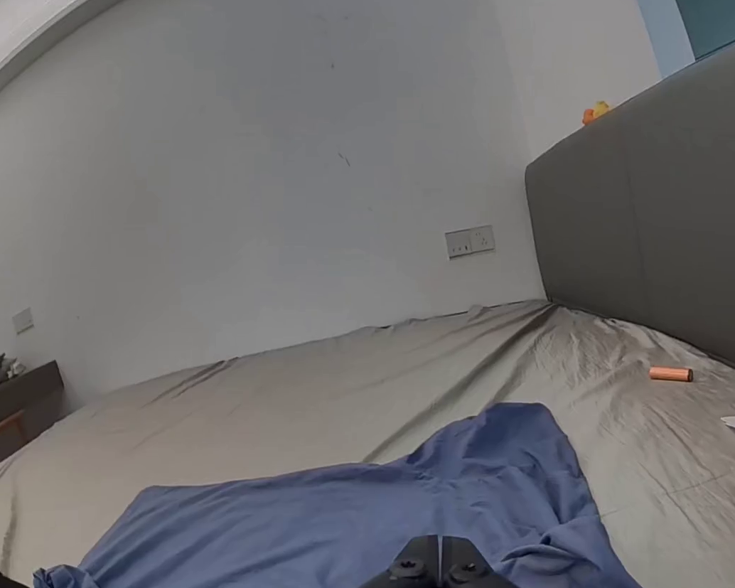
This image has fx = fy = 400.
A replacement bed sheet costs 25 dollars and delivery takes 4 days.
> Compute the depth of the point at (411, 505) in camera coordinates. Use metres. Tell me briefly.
That's 0.378 meters.
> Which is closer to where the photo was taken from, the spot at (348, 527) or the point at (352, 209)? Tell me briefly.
The nearer one is the spot at (348, 527).
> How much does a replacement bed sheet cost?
A replacement bed sheet costs 25 dollars.
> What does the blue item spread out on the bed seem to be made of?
It seems to be made of soft fabric.
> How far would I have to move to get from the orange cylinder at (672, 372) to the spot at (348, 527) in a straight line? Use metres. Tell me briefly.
Just about 0.533 meters.
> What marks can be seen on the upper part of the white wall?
Small dark scuffs
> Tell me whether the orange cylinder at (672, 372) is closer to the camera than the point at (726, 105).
No
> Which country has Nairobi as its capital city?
Nairobi is the capital city of Kenya.
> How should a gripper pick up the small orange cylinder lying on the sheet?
Grip it gently across its sides so that it doesn't roll away.
